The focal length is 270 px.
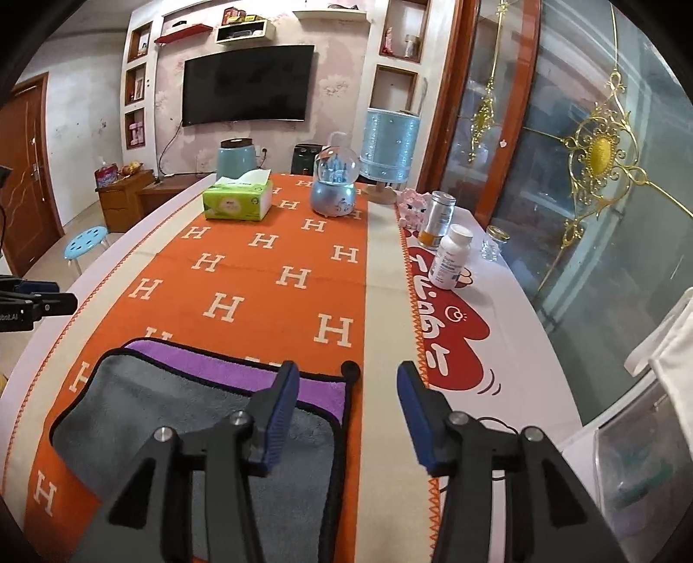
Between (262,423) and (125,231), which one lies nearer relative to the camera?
(262,423)

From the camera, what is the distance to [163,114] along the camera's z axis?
4.965 ft

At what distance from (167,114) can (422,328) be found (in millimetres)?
2665

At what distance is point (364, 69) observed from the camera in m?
1.341

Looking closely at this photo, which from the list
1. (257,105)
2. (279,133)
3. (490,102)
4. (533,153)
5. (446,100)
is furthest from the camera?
(279,133)

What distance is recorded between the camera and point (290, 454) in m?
0.193

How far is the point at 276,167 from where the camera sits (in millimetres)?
1934

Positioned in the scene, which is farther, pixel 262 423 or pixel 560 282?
pixel 560 282

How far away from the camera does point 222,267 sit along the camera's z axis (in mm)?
385

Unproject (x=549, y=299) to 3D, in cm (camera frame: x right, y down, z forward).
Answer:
(41.6, 0.4, 43.0)

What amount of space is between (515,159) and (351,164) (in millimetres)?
454

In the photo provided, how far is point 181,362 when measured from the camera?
0.806ft

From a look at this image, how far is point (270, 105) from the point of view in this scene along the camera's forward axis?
1.548m

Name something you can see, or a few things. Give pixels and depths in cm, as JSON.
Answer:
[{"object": "metal can", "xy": [438, 219], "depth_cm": 48.5}, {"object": "towel", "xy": [143, 403], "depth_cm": 19.2}]

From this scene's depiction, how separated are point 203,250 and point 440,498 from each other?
493mm

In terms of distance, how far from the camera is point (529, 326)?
386 millimetres

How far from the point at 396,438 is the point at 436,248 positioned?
0.401m

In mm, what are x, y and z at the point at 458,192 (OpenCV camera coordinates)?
(506, -480, 1073)
